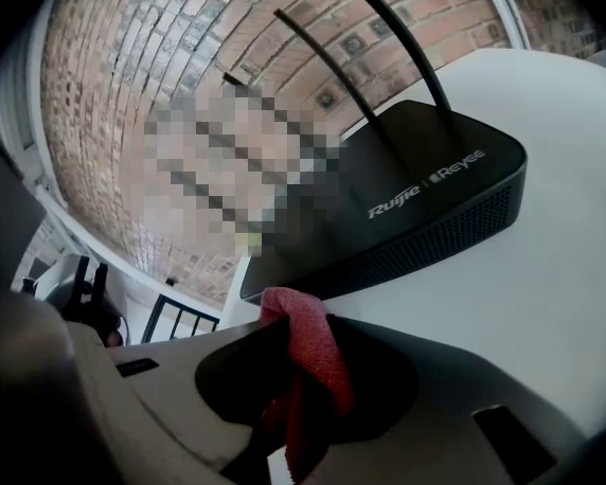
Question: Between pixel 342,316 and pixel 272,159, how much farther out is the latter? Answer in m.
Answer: 0.301 m.

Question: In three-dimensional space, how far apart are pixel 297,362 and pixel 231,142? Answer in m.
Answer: 0.503 m.

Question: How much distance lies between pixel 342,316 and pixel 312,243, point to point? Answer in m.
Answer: 0.063 m.

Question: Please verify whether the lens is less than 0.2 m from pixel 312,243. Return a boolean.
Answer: True

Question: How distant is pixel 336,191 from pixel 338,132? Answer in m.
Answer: 0.320 m.

